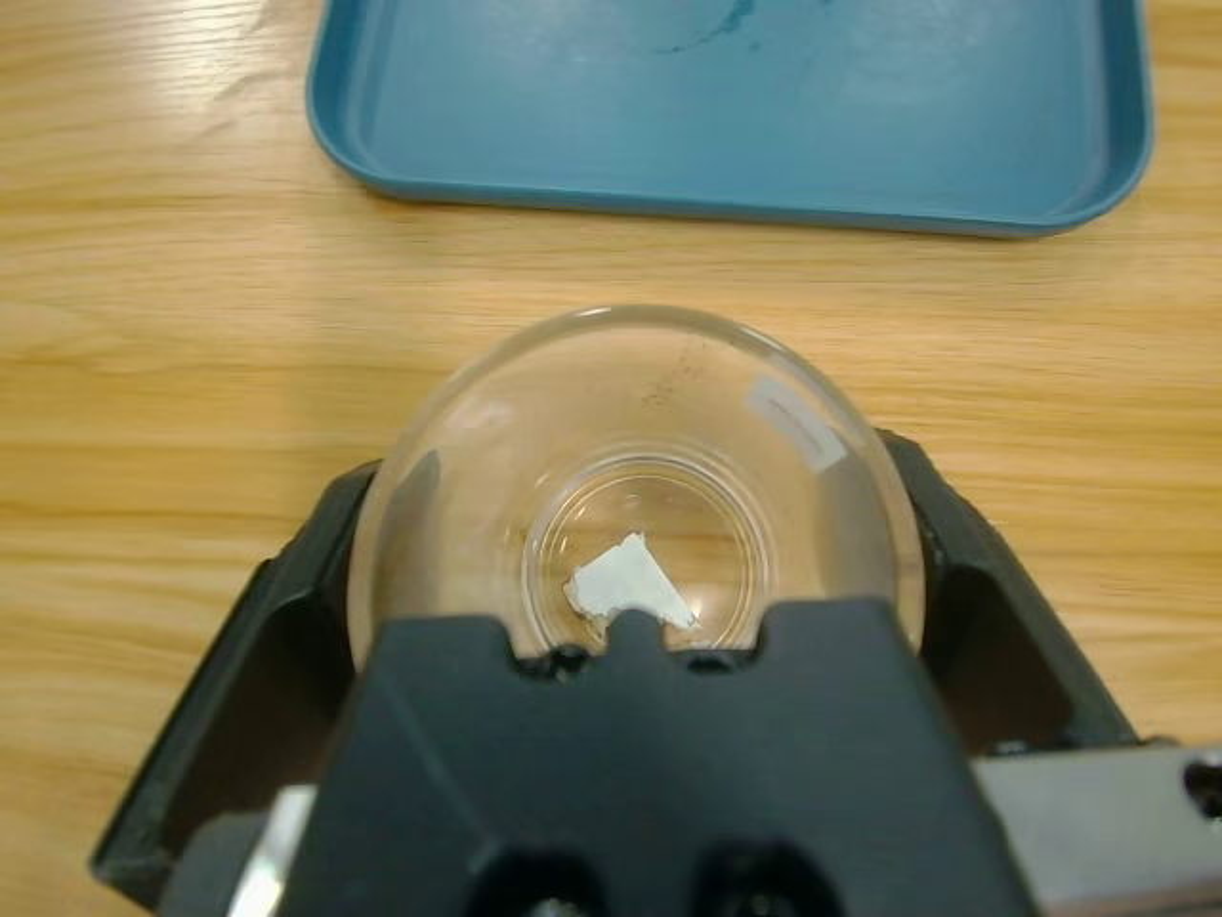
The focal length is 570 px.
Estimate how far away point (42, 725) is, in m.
0.158
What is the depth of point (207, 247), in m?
0.174
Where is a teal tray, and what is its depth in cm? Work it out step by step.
Pixel: (736, 106)
Edge pixels: (310, 118), (1152, 118)
Span in the image = 1152 - 310 = 842 px
Real span: about 23.8 cm
Depth = focal length * real span / span in the image = 570 * 23.8 / 842 = 16.1 cm
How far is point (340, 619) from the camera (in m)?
0.087
